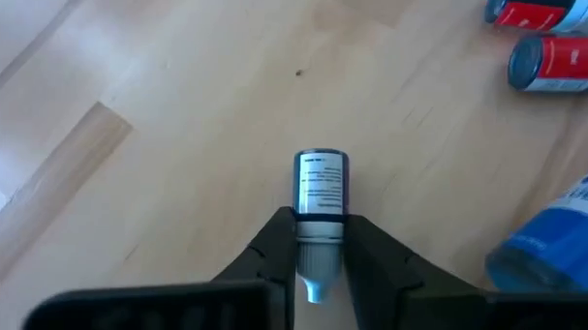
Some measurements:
Query: How far is the white-labelled bottle at [322, 182] from where the picture was taken (cm)? A rough figure will do.
Result: 9 centimeters.
Query: How far is the pale blue cap at [315, 285] from where the picture was taken (cm)? A rough figure will do.
Result: 9 centimeters.
Query: How far is the point at [514, 281] from where the picture was taken (cm)? A rough figure will do.
Result: 9 centimeters.
